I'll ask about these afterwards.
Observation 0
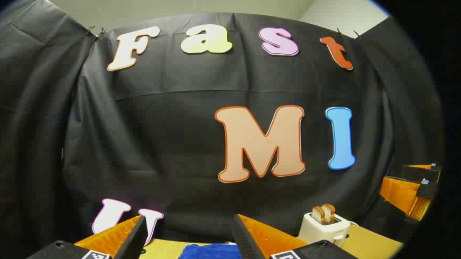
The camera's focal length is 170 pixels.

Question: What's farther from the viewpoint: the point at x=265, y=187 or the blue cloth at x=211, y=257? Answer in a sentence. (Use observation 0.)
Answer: The point at x=265, y=187 is more distant.

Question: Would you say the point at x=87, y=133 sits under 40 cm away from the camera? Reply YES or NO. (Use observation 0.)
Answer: NO

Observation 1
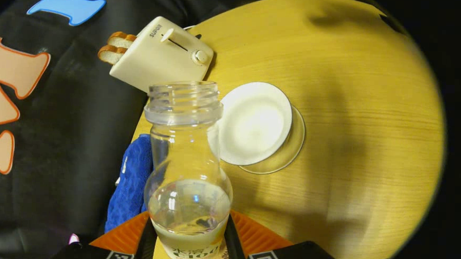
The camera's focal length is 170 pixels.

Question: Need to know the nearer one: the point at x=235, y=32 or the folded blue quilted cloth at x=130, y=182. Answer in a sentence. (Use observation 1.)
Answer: Pretty sure it's the folded blue quilted cloth at x=130, y=182.

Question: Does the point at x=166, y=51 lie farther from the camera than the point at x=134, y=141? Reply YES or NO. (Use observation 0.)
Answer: YES

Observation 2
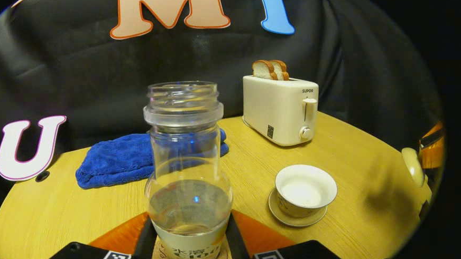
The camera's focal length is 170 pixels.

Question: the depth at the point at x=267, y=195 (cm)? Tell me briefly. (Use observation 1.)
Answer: 16.3 cm from the camera.

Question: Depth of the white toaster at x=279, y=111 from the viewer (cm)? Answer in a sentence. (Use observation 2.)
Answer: The camera is 33.9 cm from the white toaster at x=279, y=111.

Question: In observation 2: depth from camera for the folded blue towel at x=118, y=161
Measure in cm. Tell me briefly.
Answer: 25.7 cm from the camera.

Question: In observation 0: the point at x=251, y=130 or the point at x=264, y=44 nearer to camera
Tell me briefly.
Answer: The point at x=251, y=130, by the look of it.

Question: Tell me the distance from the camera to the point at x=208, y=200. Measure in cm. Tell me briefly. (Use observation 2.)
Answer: 9.1 cm.

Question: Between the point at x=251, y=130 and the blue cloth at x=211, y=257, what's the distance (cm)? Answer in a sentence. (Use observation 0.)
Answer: They're about 50.0 cm apart.

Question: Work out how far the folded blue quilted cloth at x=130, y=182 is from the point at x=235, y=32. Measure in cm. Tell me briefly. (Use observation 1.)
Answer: 42.9 cm

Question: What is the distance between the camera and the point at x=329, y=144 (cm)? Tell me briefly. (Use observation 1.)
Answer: About 15.2 cm from the camera.

